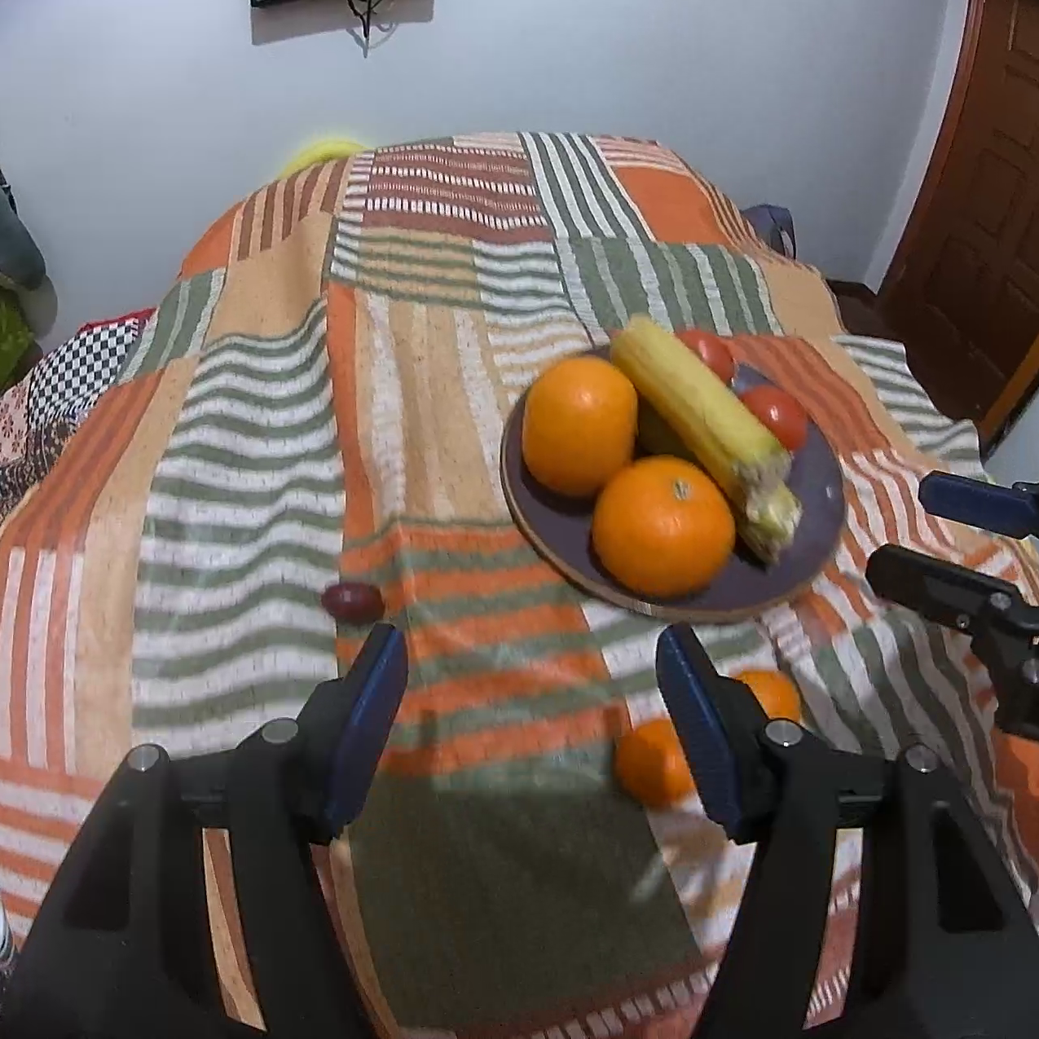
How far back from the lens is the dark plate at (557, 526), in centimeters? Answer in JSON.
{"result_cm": 23.7}
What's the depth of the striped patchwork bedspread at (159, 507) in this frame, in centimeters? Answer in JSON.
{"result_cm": 21.0}
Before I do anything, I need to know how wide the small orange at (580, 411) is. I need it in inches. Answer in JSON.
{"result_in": 2.0}
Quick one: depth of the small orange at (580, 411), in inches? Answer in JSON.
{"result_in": 8.6}
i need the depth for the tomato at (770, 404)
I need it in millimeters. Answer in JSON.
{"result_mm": 248}
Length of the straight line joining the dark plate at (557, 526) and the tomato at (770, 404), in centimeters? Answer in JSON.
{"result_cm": 13.4}
